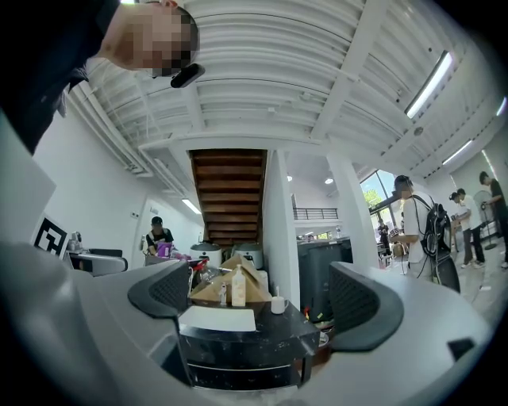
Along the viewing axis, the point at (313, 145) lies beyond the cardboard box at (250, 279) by 740 mm.
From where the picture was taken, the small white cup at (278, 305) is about 587 mm away.
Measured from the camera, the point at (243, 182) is 2176 mm away.
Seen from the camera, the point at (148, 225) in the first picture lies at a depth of 2137 mm.
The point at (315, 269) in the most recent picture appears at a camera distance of 1122 mm.
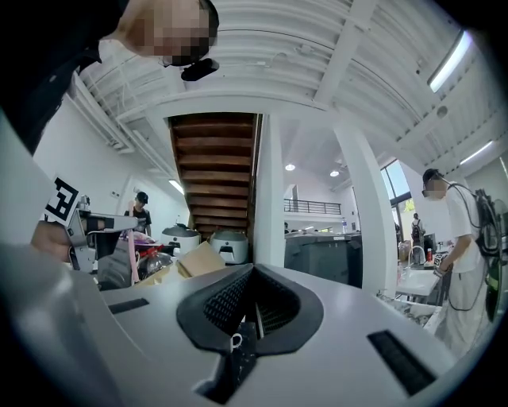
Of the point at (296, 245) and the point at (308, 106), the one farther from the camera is the point at (308, 106).
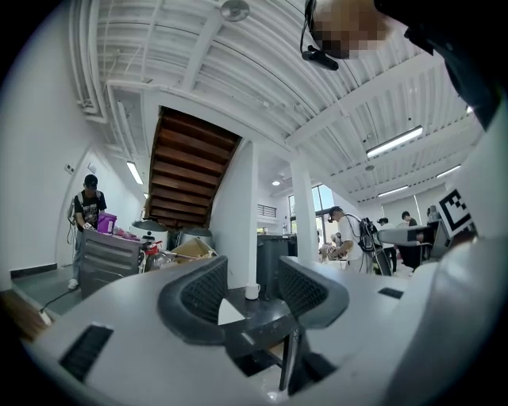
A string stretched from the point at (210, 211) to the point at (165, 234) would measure 1411 mm.
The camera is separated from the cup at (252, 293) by 651 mm.
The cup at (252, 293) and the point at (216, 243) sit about 1669 mm from each other.
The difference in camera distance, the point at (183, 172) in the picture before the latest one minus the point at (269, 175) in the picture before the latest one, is 834 mm.
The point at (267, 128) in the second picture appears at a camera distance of 1304 mm.
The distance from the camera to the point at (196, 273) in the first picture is 1004 mm.
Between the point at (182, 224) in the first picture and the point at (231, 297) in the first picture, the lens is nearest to the point at (231, 297) in the first picture.
